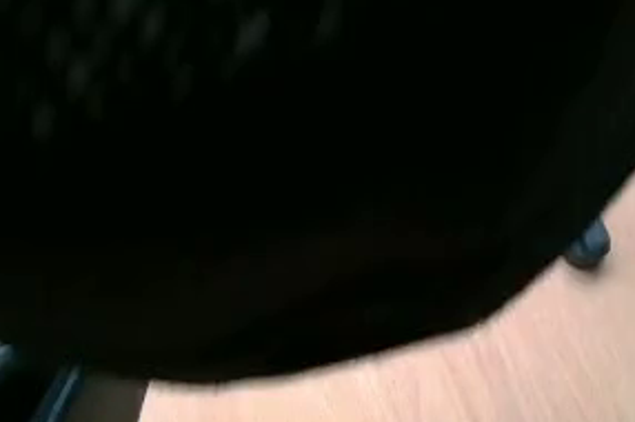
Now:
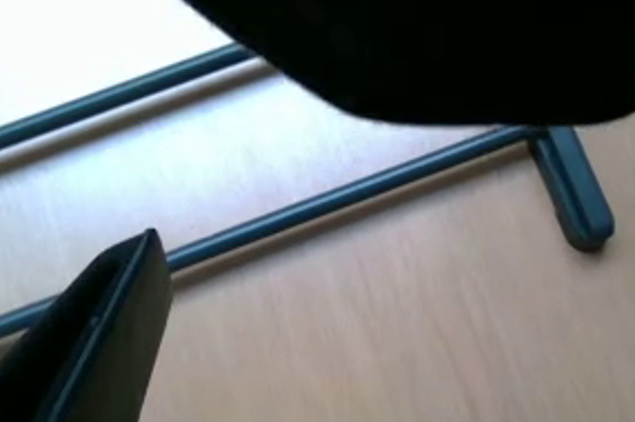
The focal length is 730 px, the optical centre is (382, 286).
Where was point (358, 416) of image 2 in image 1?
out of view
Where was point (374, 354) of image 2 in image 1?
[377, 371]
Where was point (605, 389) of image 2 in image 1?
[604, 404]
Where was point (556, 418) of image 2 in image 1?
out of view
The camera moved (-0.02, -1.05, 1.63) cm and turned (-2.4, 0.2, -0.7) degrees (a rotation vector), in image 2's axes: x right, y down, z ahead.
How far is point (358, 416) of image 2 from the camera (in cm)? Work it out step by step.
In image 1: out of view, so can't triangulate
Depth by eye ≈ 64.0 cm
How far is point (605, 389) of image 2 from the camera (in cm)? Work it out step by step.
In image 1: (604, 404)
Lens distortion: small
With the camera's turn undone = (604, 404) rotated by (2.4, -0.2, 0.7) degrees = (599, 375)
Shift in y = 375 - 389 = -14 px
Pixels from centre = 375 - 286 = 89 px
Depth = (focal length · move down - pixels from centre · move ahead) / shift = (730 · (-1.05) - 89 · 1.63) / (-14) = (-766.5 - 145.07) / (-14) = -911.57 / (-14) = 65.1 cm
